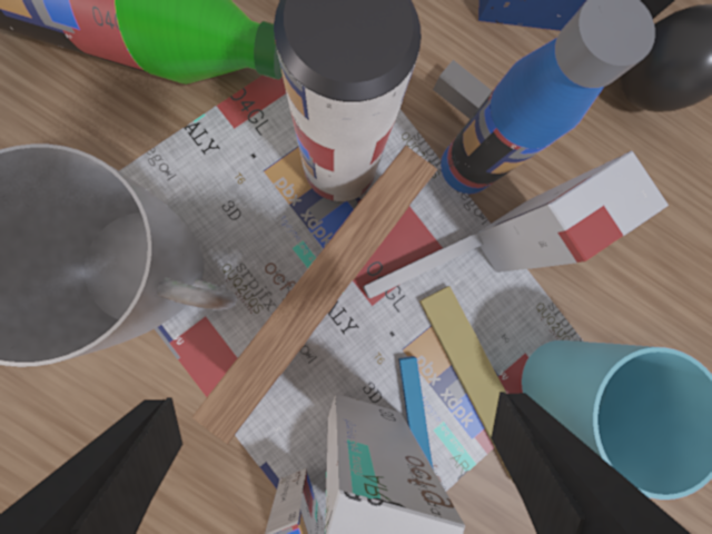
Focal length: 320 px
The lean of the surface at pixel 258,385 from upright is 90 deg.
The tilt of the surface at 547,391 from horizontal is 84 deg.
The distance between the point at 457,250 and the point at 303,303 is 124 millimeters.
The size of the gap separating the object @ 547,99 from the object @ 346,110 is 51 millimeters.
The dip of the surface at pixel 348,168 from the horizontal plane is 90 deg.
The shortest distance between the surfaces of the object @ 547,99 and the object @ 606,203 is 25 millimeters.
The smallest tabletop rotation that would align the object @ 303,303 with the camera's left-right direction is 53 deg.
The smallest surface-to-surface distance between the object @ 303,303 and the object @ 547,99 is 35 millimeters.
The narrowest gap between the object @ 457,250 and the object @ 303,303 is 10 millimeters.
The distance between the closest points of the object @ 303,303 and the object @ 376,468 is 41 millimeters.
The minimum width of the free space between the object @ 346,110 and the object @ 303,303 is 8 millimeters.
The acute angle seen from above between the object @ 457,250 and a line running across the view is 25 deg.
